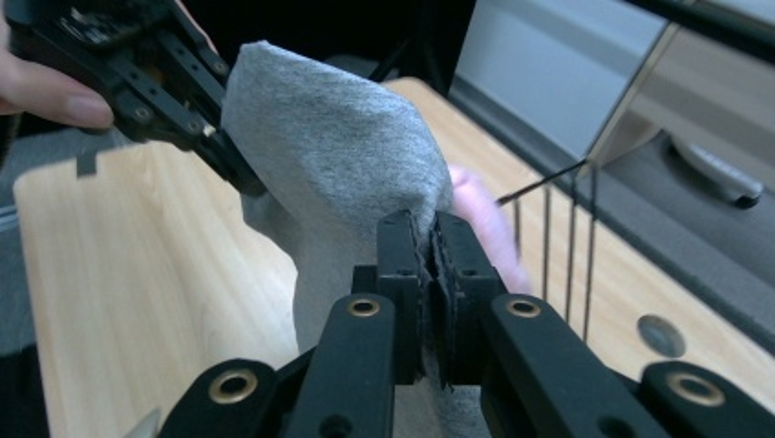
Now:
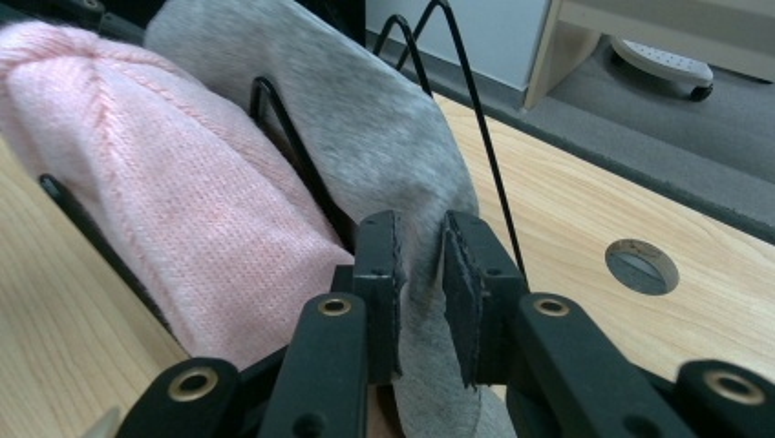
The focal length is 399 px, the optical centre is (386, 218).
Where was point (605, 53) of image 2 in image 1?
[663, 144]
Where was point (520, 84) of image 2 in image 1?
[580, 154]
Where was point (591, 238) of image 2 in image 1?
[629, 307]
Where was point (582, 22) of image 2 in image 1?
[648, 116]
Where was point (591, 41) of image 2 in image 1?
[651, 131]
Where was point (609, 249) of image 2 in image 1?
[641, 319]
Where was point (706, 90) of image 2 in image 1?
[752, 201]
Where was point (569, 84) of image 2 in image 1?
[624, 164]
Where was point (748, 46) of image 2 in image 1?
out of view
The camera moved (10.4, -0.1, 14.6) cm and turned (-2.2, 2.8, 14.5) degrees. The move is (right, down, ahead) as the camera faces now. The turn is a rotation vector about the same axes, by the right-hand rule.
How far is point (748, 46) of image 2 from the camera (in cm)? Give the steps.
Same point in image 1: out of view, so can't triangulate
Depth ~ 93.8 cm
